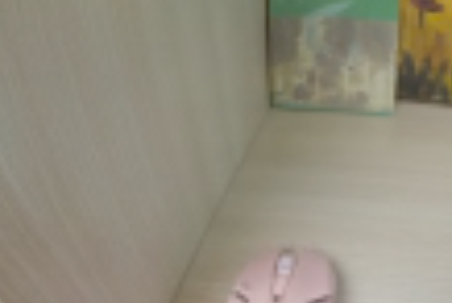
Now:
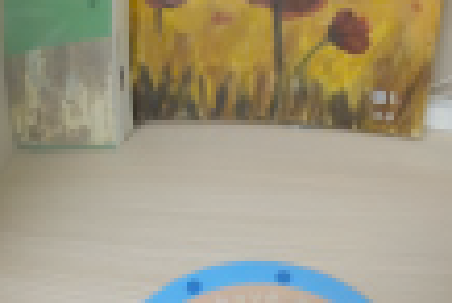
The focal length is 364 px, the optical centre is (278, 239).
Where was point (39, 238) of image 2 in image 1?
[367, 171]
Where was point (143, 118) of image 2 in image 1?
[404, 95]
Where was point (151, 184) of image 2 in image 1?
[444, 142]
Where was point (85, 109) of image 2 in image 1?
[365, 78]
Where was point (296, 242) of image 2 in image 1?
out of view
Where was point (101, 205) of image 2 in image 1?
[413, 152]
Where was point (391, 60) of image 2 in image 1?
out of view
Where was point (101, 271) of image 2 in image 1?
[449, 195]
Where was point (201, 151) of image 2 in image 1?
out of view
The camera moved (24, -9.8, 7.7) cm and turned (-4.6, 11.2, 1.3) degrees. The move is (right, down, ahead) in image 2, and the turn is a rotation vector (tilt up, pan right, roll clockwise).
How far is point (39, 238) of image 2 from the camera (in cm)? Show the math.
In image 1: (367, 171)
Lens distortion: too large to triangulate
Depth by eye ≈ 28.4 cm
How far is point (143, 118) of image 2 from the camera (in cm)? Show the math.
In image 1: (404, 95)
Lens distortion: too large to triangulate
Depth by eye ≈ 39.6 cm
